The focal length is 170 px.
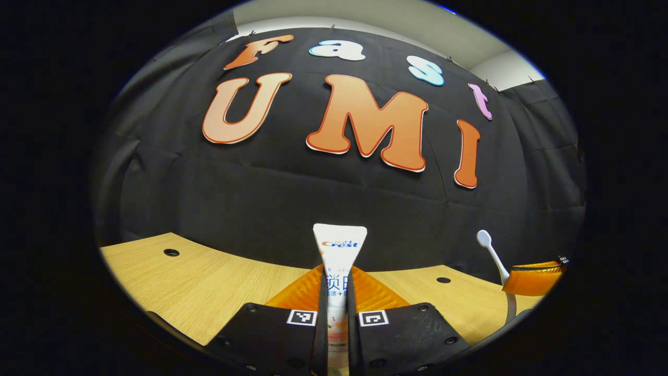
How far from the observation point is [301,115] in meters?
0.469

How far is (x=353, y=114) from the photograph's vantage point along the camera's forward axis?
19.08 inches

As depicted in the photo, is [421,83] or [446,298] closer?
[446,298]

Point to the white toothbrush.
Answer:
(490, 250)

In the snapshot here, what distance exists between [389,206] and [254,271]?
47.4 cm

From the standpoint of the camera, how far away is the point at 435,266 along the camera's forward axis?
55.8cm

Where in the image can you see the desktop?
(198,282)

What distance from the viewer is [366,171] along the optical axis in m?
0.502

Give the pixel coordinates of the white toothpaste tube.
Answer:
(339, 250)

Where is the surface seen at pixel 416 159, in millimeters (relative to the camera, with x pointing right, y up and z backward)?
(277, 132, -511)

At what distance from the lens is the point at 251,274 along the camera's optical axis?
37.3 centimetres

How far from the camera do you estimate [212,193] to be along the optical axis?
17.60 inches

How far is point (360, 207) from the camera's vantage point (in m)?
0.507

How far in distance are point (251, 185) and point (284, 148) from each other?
0.533ft

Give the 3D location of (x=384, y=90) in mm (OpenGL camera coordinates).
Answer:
(185, 440, -492)

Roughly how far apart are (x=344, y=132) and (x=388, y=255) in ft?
1.601

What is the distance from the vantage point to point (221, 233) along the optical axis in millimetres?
457

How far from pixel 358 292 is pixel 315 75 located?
68.1cm
